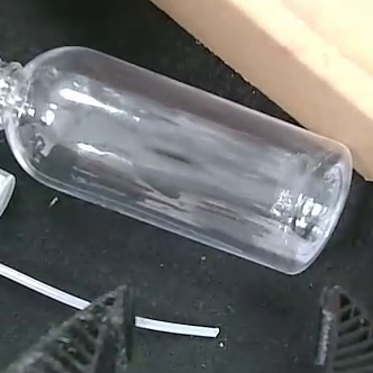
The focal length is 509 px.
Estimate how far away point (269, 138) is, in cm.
14.0
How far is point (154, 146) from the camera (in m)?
0.137
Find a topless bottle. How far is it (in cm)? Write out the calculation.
Location: (169, 155)
Opposite edges: (124, 214), (174, 80)
Size in pixels = sqrt((174 - 124)^2 + (214 - 80)^2) = 143 px
Actual size ≈ 4.1 cm
Distance = focal length * actual size / size in pixels = 509 * 4.1 / 143 = 14.6 cm
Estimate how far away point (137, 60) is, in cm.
16.5
